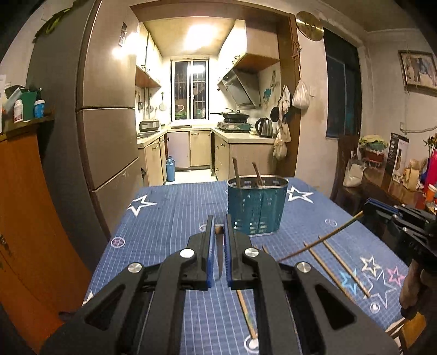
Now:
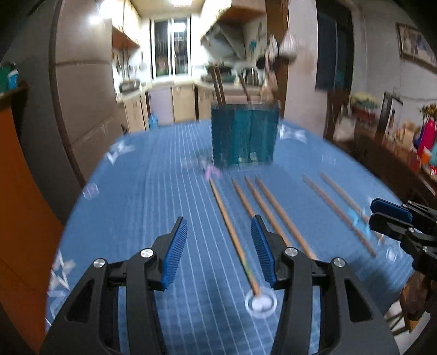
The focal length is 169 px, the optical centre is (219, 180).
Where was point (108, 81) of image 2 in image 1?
[131, 127]
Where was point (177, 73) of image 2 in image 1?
[195, 116]
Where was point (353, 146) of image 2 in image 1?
[361, 192]
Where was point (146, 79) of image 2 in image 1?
[165, 120]
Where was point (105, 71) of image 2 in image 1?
[128, 115]
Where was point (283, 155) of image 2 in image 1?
[290, 220]
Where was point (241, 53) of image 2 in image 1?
[256, 101]
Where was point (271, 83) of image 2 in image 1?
[285, 135]
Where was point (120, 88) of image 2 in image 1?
[140, 127]
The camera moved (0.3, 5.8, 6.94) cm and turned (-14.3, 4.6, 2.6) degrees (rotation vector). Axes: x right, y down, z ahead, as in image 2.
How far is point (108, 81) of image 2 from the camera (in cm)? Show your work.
In image 1: (131, 127)
Lens distortion: too large to triangulate
Depth by eye ≈ 70.0 cm
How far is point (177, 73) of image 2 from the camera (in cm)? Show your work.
In image 1: (195, 116)
Lens distortion: too large to triangulate
Depth by eye ≈ 272.0 cm
